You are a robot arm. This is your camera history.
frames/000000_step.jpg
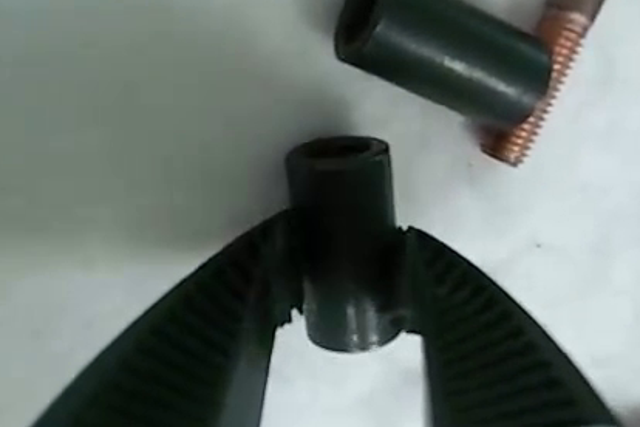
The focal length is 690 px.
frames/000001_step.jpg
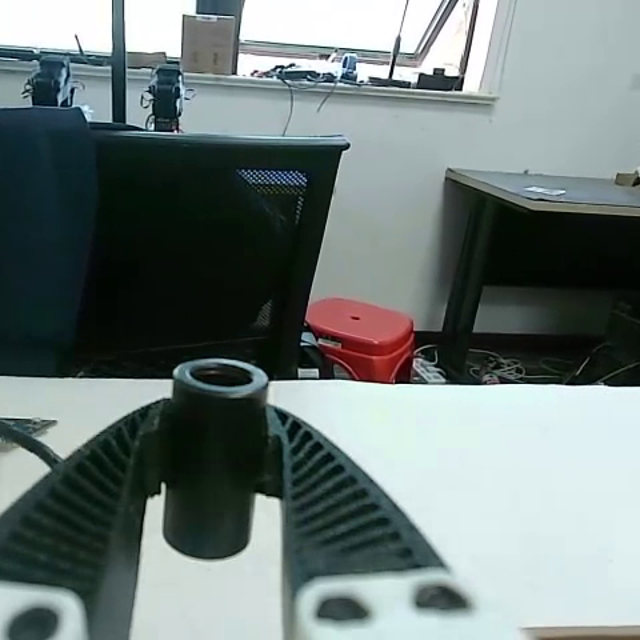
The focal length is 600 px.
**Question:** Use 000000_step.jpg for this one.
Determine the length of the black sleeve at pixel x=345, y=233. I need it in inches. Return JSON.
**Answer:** {"estimate_in": 1.6}

